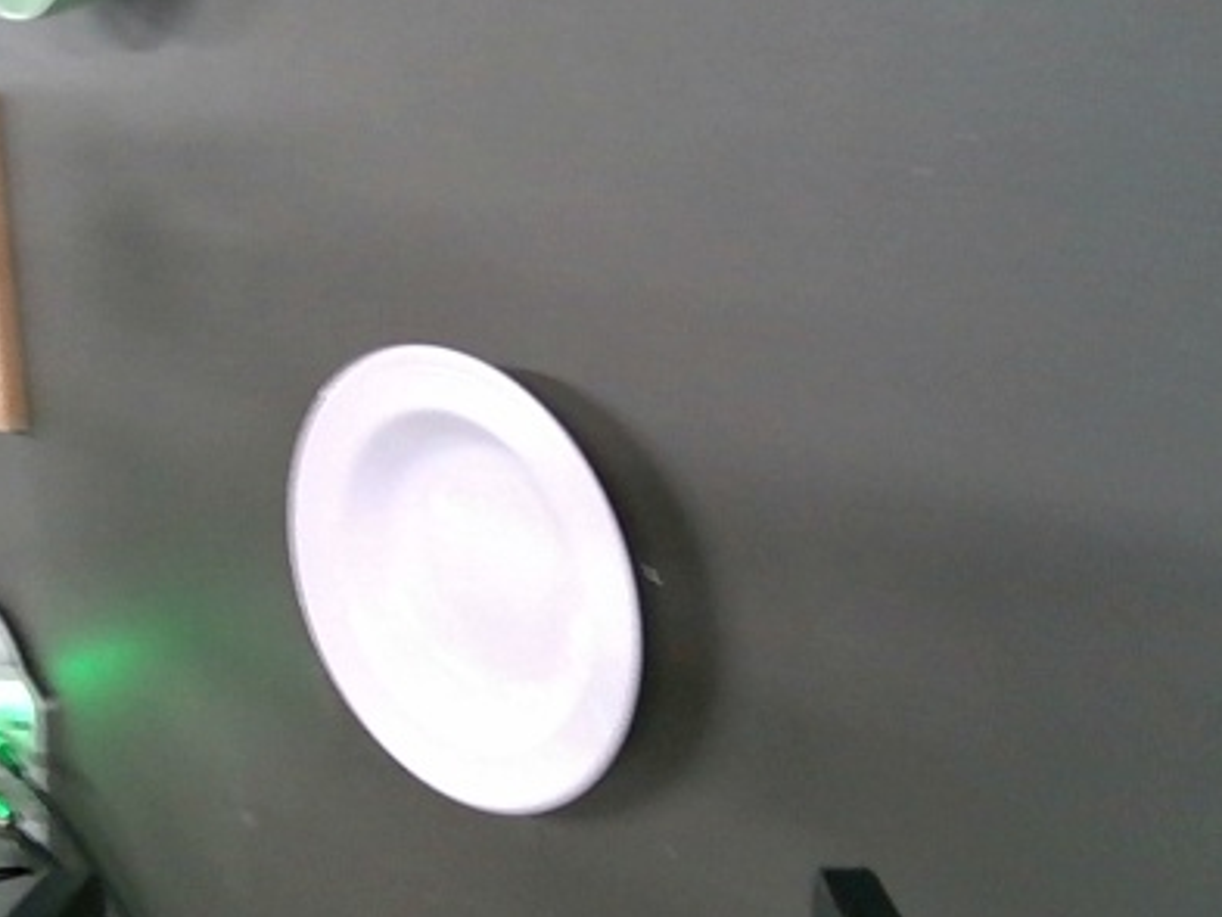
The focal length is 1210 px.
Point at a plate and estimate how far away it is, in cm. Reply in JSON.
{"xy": [461, 579], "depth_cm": 57.3}
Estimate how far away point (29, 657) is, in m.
0.958
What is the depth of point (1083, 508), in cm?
38.4
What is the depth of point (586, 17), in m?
0.469
